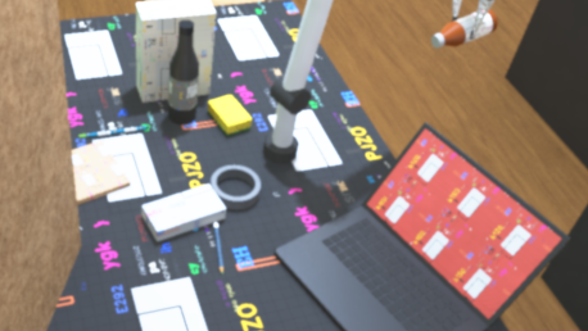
[INFO] the surface at <234, 116> or the surface at <530, 279> farther away: surface at <234, 116>
[INFO] the surface at <34, 295> or the surface at <412, 152> farther away: surface at <412, 152>
[INFO] the box at <164, 41> or the surface at <521, 314> farther away: surface at <521, 314>
[INFO] distance camera to the laptop at <424, 258> (m): 1.33
[INFO] camera range to the surface at <412, 246> (m): 1.34
